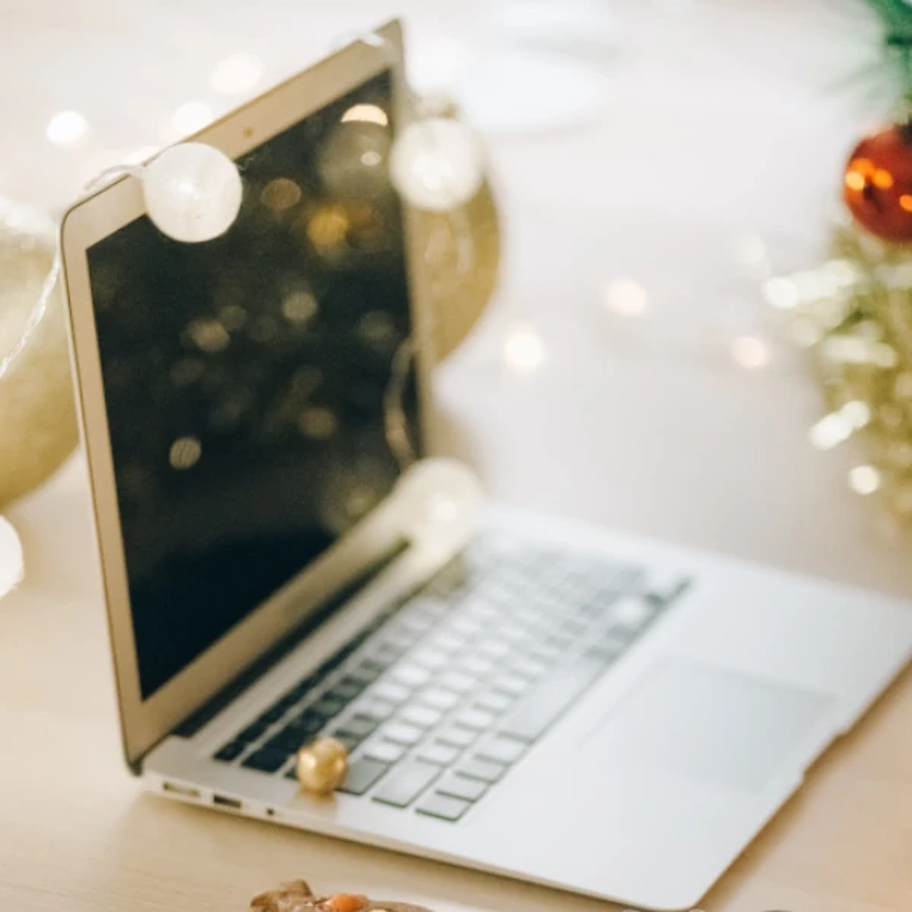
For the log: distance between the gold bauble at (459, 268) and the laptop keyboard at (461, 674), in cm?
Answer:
Somewhere around 24.2cm.
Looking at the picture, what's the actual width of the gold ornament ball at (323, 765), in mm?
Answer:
Best guess: 22mm.
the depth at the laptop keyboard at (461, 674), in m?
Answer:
Estimated at 1.034m.
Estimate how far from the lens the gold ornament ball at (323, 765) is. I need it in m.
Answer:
It's 0.953m away.
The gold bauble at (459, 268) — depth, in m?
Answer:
That's 1.192m.
